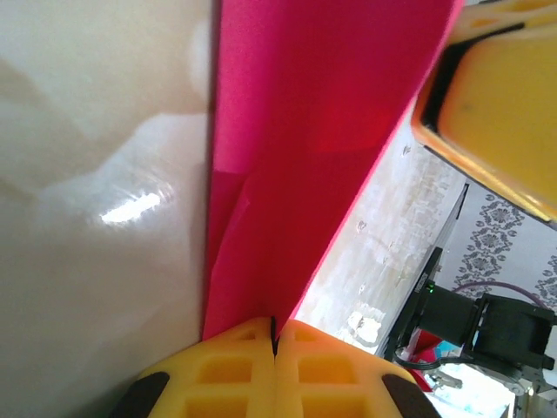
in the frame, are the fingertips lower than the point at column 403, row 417 No.
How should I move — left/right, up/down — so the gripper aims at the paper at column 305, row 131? Right 0 inches; up 2 inches.
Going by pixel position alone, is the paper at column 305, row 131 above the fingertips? Yes.
